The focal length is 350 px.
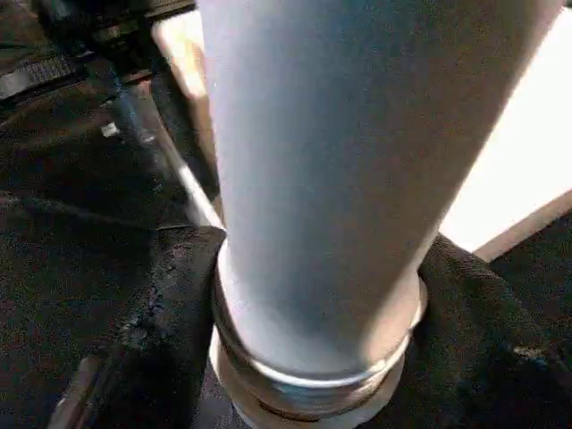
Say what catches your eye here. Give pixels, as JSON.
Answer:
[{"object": "threaded collar", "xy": [313, 393]}]

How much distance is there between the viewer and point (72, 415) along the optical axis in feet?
0.17
